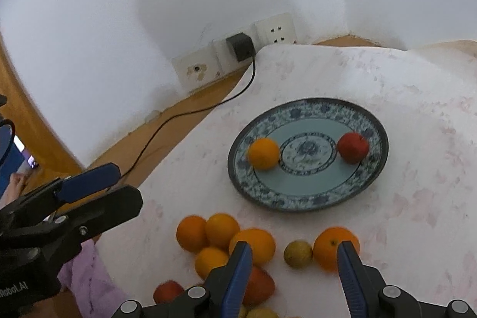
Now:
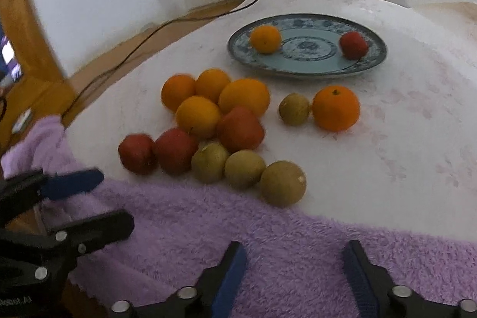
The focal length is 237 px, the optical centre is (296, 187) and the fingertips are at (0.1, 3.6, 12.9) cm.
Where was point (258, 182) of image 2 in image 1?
out of view
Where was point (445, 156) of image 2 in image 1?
[446, 273]
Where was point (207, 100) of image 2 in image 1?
[219, 255]
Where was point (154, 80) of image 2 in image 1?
[167, 202]
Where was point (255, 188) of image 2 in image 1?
out of view
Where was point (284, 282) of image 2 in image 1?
out of view
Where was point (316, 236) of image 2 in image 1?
out of view
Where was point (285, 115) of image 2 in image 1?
[290, 263]
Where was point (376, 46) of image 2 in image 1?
[376, 136]
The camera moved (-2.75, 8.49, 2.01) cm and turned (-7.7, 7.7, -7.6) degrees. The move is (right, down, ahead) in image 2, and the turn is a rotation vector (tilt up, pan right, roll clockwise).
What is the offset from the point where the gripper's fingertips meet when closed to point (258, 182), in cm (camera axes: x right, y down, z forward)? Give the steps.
In image 1: out of view, so can't triangulate
Depth ≈ 14.2 cm
Right of the camera = (x - centre x) * depth / focal length = (258 - 296) * 14.2 / 237 = -2.3 cm
Down from the camera = (y - centre y) * depth / focal length = (182 - 187) * 14.2 / 237 = -0.3 cm
Offset = (right, down, depth) - fingertips = (-2.3, -0.3, 14.2) - (0.1, 3.6, 12.9) = (-2.4, -3.9, 1.3) cm
Between the fingers? no
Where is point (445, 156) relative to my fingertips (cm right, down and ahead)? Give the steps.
In image 1: (446, 273)
Lens distortion: too large to triangulate
Depth ≈ 16.1 cm
Right of the camera ≈ 12.0 cm
Down from the camera ≈ -2.4 cm
Offset = (right, down, depth) - fingertips = (12.0, -2.4, 16.1) - (0.1, 3.6, 12.9) = (11.9, -6.0, 3.2) cm
Between the fingers? no
